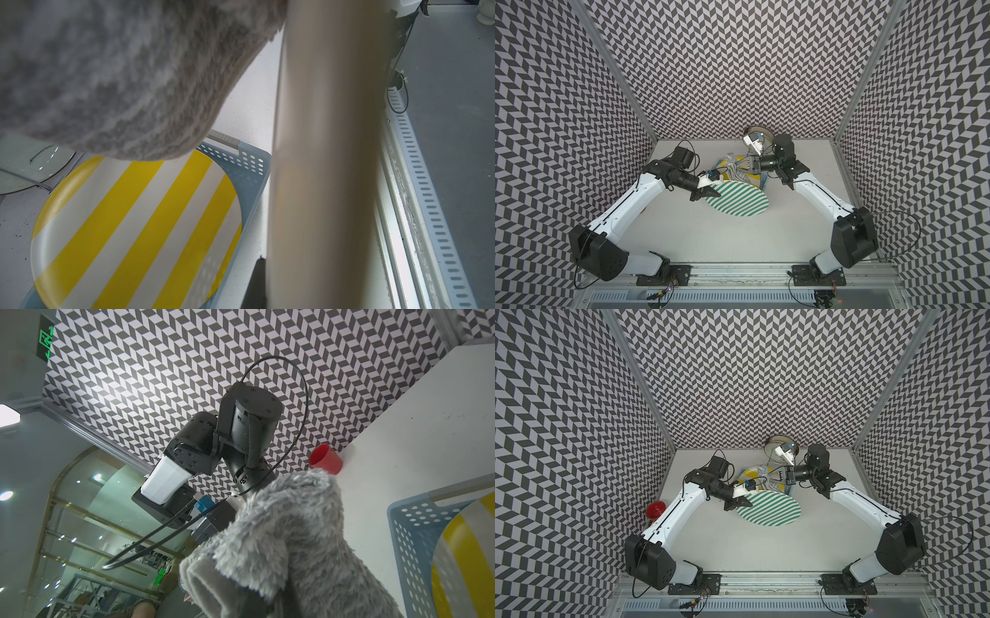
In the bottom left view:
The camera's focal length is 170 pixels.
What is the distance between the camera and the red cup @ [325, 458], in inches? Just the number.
21.9
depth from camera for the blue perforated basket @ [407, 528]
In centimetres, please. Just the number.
32.2
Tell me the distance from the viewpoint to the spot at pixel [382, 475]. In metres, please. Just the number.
0.437
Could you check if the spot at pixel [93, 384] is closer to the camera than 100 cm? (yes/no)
Yes.
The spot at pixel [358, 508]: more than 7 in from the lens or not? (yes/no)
Yes.
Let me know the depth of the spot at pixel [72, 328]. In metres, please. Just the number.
0.480
